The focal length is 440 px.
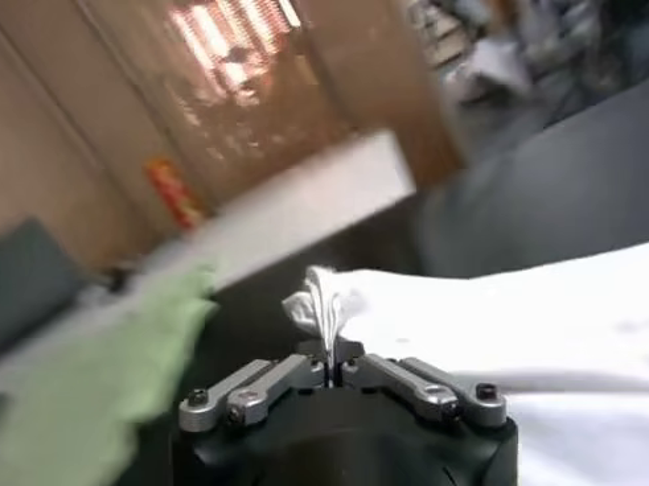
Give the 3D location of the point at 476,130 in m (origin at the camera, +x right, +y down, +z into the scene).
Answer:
(1.060, -0.789, 3.061)

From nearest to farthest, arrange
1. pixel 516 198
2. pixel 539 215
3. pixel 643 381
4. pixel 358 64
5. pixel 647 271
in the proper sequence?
1. pixel 643 381
2. pixel 647 271
3. pixel 539 215
4. pixel 516 198
5. pixel 358 64

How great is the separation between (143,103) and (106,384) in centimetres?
92.8

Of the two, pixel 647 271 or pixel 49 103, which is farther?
pixel 49 103

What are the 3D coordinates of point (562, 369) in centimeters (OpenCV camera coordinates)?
(14.0, 7.4, 25.8)

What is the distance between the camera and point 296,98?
1267mm

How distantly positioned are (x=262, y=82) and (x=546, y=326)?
3.730 feet

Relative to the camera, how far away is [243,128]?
1.28 m

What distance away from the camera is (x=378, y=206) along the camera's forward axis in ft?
2.04

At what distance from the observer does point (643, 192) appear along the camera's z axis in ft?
1.14

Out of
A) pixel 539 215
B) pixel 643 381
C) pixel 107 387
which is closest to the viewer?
pixel 643 381

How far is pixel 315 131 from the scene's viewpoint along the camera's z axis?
130.3 centimetres

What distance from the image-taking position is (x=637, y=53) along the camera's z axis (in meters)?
2.64

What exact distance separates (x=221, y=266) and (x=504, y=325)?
0.57 meters

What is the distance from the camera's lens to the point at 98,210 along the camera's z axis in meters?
1.42

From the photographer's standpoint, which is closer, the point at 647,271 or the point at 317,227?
the point at 647,271

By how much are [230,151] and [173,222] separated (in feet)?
1.09

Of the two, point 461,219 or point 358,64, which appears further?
point 358,64

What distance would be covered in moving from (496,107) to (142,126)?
274.0 cm

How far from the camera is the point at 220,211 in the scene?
3.847ft

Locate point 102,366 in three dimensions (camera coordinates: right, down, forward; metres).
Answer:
(-0.333, 0.185, 0.635)

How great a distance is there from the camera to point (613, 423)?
236mm

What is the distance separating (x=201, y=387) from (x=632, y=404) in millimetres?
372
